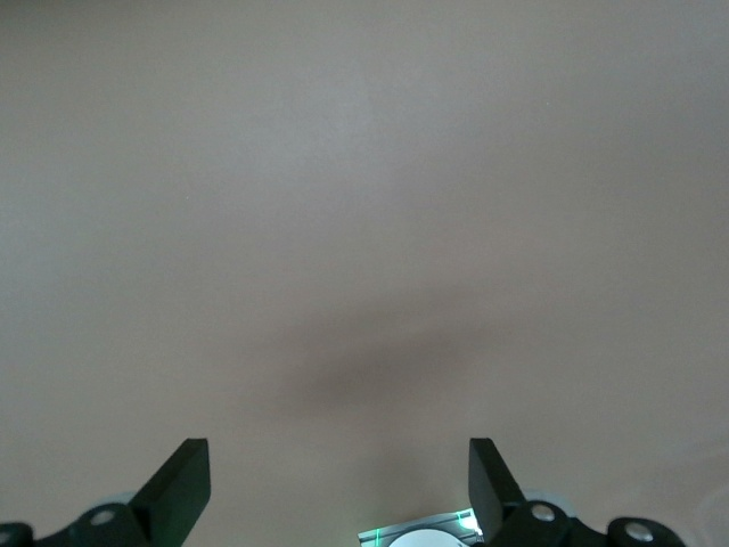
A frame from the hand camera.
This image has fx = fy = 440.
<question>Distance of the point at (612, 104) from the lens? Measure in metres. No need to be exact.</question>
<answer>0.57m</answer>
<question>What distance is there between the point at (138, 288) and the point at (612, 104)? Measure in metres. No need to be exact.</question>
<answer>0.68m</answer>
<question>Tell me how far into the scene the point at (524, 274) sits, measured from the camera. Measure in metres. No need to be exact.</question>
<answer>0.61m</answer>
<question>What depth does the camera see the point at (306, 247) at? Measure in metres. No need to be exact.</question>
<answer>0.60m</answer>
